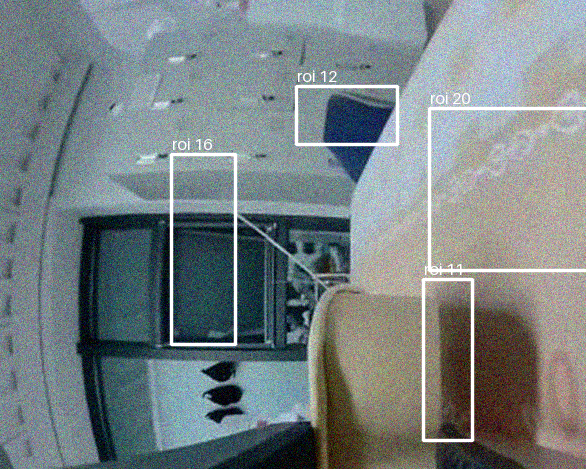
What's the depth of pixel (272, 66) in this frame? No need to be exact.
Approx. 5 feet.
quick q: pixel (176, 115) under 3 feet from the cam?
No.
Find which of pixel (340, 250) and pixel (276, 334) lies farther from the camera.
Pixel (340, 250).
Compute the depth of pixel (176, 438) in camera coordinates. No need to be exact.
Approx. 7 feet.
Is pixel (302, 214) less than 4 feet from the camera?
No.
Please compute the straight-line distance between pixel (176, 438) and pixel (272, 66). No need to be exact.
Approx. 9 feet.
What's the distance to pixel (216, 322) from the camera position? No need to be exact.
Approx. 8 feet.
